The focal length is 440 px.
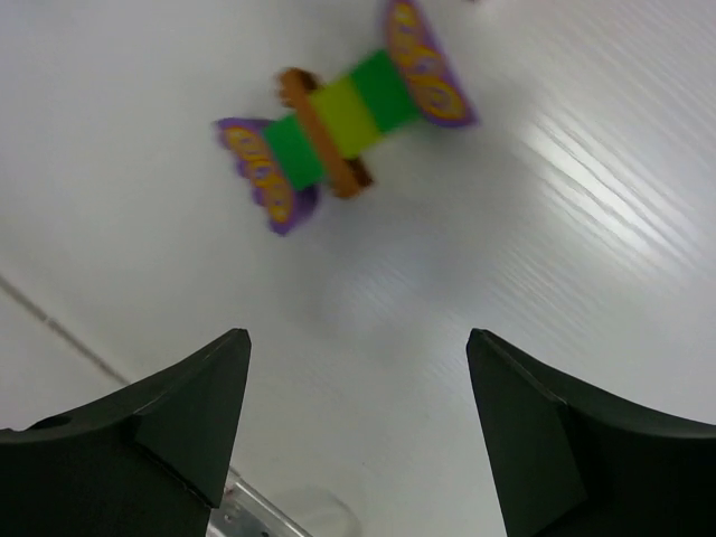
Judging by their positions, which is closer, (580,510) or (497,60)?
(580,510)

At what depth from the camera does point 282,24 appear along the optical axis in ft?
0.704

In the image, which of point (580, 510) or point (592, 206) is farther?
point (592, 206)

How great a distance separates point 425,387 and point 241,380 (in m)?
0.144

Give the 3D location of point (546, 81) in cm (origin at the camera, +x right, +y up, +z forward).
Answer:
(8.0, 8.6, 19.4)

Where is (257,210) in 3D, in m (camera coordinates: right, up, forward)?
(-0.061, 0.036, 0.250)

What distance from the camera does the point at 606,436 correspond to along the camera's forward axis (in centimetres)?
6.6

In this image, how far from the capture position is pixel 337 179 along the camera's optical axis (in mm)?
200

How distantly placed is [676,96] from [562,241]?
0.245ft

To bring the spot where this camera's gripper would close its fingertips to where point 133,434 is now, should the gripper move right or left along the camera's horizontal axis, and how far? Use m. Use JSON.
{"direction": "left", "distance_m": 0.036}

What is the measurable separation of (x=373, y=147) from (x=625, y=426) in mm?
181

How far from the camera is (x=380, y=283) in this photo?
24.4 cm

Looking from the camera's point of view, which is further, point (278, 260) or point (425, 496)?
point (425, 496)

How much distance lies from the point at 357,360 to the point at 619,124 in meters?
0.181

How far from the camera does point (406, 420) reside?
0.881ft

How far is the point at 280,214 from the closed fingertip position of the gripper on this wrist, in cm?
9.0

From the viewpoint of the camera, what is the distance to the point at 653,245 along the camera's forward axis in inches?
8.01

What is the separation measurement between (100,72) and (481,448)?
12.23 inches

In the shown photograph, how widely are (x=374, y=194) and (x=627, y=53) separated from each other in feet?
0.414

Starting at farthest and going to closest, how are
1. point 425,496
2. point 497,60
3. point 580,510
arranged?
1. point 425,496
2. point 497,60
3. point 580,510

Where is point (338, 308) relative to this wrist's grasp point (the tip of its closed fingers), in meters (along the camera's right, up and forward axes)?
(-0.013, 0.002, 0.107)

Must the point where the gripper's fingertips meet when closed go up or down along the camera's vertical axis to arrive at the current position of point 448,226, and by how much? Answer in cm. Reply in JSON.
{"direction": "up", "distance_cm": 4.6}

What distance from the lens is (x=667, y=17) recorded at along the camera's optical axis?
176mm

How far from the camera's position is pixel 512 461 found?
10.7cm

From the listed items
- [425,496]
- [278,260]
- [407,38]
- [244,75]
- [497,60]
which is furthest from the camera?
[425,496]

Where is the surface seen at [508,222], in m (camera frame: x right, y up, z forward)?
(0.070, 0.026, 0.217)

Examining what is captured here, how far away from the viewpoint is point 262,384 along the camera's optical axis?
0.288 meters
